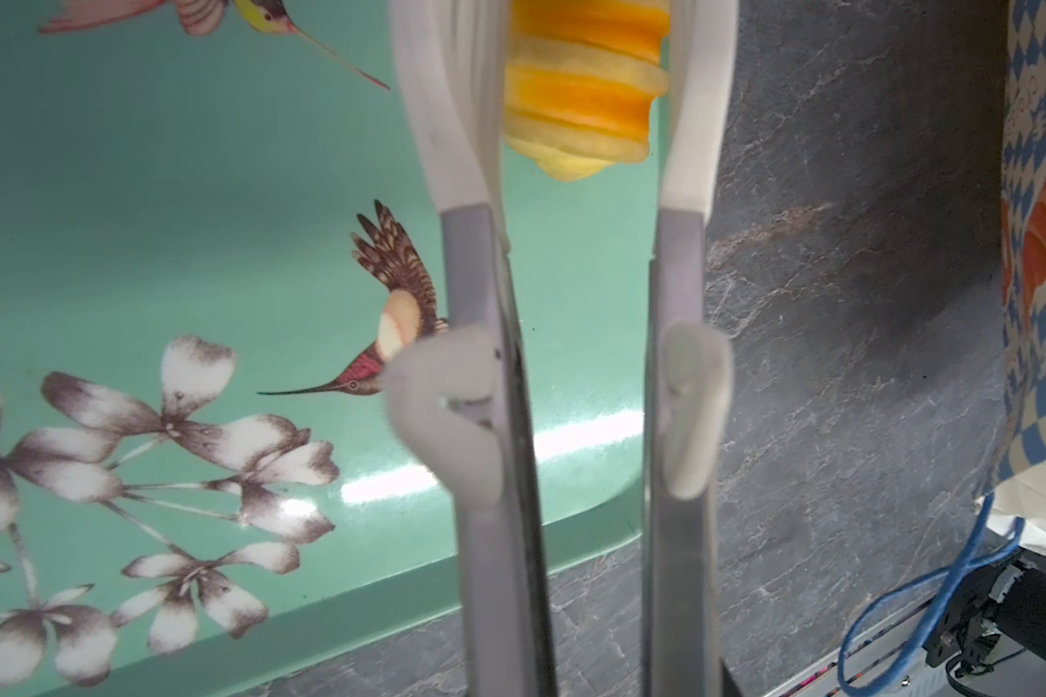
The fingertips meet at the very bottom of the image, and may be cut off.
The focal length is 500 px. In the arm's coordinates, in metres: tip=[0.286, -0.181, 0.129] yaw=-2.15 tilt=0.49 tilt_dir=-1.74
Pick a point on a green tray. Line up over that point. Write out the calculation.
Green tray: at (126, 180)
Where the gripper would land: (456, 443)
Error right in the image ≈ -0.080 m
Error up in the image ≈ 0.085 m
Image right, in the arm's axes = (cos(yaw), sin(yaw)) = (cos(-2.15), sin(-2.15)) = (-0.547, -0.837)
Image up, in the arm's axes = (-sin(yaw), cos(yaw)) = (0.837, -0.547)
Move = error right × image right + error up × image up = -0.080 × (-0.547, -0.837) + 0.085 × (0.837, -0.547) = (0.115, 0.020) m
New position = tip + move = (0.286, -0.181) + (0.115, 0.020) = (0.401, -0.161) m
Length of the move = √(0.115² + 0.020²) = 0.117 m
Lined up before moving (within 0.02 m)? 0.117 ≥ 0.02, so no
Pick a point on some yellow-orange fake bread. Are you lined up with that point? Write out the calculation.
Yellow-orange fake bread: at (589, 32)
Where the gripper would land: (456, 443)
Error right in the image ≈ 0.033 m
Error up in the image ≈ 0.121 m
Image right, in the arm's axes = (cos(yaw), sin(yaw)) = (cos(-2.15), sin(-2.15)) = (-0.547, -0.837)
Image up, in the arm's axes = (-sin(yaw), cos(yaw)) = (0.837, -0.547)
Move = error right × image right + error up × image up = 0.033 × (-0.547, -0.837) + 0.121 × (0.837, -0.547) = (0.083, -0.094) m
New position = tip + move = (0.286, -0.181) + (0.083, -0.094) = (0.369, -0.275) m
Length of the move = √(0.083² + (-0.094)²) = 0.125 m
Lined up (within 0.02 m)? 0.125 ≥ 0.02, so no
